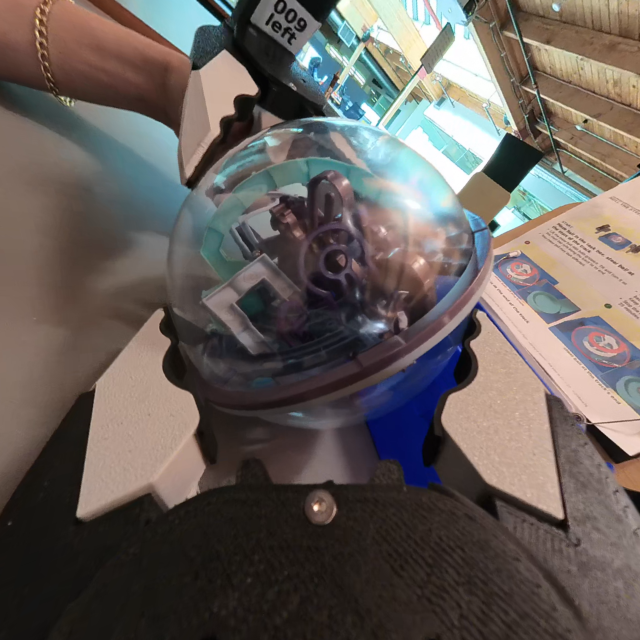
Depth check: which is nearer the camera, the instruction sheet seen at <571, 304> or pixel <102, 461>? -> Should be pixel <102, 461>.
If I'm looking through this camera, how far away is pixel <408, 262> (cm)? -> Close to 9.4 centimetres.
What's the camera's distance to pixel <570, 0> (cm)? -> Its depth is about 355.5 centimetres.
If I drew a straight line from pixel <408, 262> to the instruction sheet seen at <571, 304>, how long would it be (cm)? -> They're about 37.8 centimetres apart.
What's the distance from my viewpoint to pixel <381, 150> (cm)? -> Maybe 10.7 centimetres.
